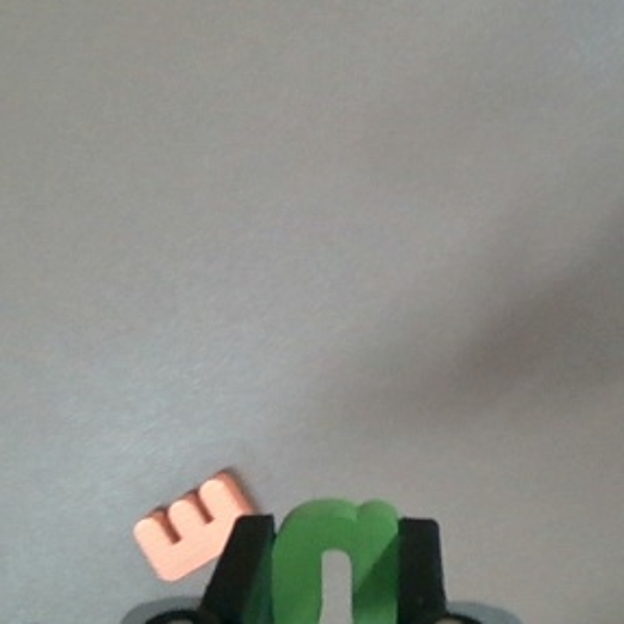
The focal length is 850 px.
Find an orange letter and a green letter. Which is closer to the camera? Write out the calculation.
Orange letter: at (194, 527), depth ≈ 24.4 cm
Green letter: at (303, 564), depth ≈ 15.0 cm
Comparison: 15.0 < 24.4
Closer to the camera: green letter
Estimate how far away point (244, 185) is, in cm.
24.7
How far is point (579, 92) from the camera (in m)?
0.240
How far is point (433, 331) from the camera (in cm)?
24.5
